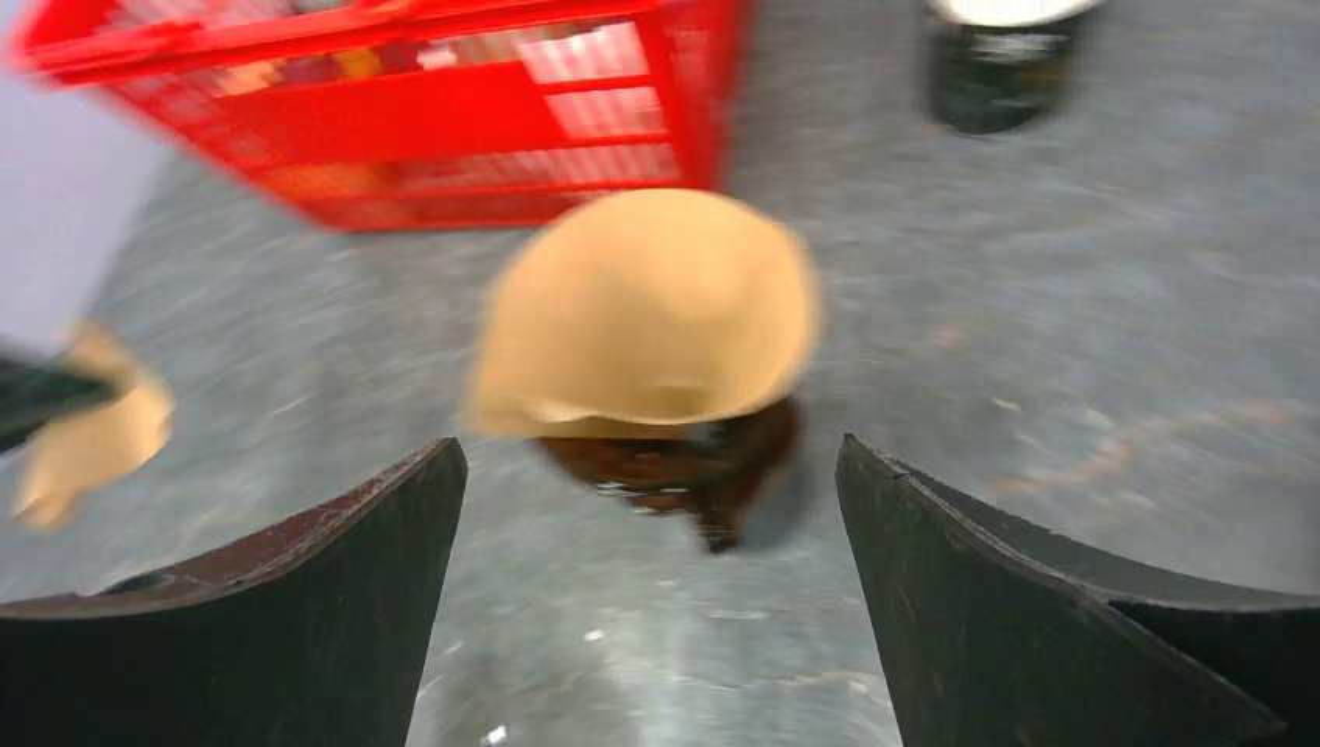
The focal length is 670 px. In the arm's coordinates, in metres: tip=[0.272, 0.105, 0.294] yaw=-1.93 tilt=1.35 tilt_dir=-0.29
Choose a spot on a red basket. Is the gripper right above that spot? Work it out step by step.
Red basket: pixel (400, 112)
Where the gripper would land: (732, 540)
Error right in the picture ≈ -0.200 m
Error up in the picture ≈ 0.286 m
Picture right, in the arm's axes = (cos(yaw), sin(yaw)) = (cos(-1.93), sin(-1.93)) = (-0.352, -0.936)
Picture up, in the arm's axes = (-sin(yaw), cos(yaw)) = (0.936, -0.352)
Move = error right × picture right + error up × picture up = -0.200 × (-0.352, -0.936) + 0.286 × (0.936, -0.352) = (0.338, 0.087) m
New position = tip + move = (0.272, 0.105) + (0.338, 0.087) = (0.610, 0.192) m
Distance to move = √(0.338² + 0.087²) = 0.349 m
Lined up (within 0.02 m)? 0.349 ≥ 0.02, so no
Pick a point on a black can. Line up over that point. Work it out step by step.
Black can: pixel (1001, 66)
Where the gripper would land: (732, 540)
Error right in the picture ≈ 0.165 m
Error up in the picture ≈ 0.302 m
Picture right, in the arm's axes = (cos(yaw), sin(yaw)) = (cos(-1.93), sin(-1.93)) = (-0.352, -0.936)
Picture up, in the arm's axes = (-sin(yaw), cos(yaw)) = (0.936, -0.352)
Move = error right × picture right + error up × picture up = 0.165 × (-0.352, -0.936) + 0.302 × (0.936, -0.352) = (0.225, -0.261) m
New position = tip + move = (0.272, 0.105) + (0.225, -0.261) = (0.497, -0.156) m
Distance to move = √(0.225² + (-0.261)²) = 0.345 m
Already lined up (within 0.02 m)? 0.345 ≥ 0.02, so no
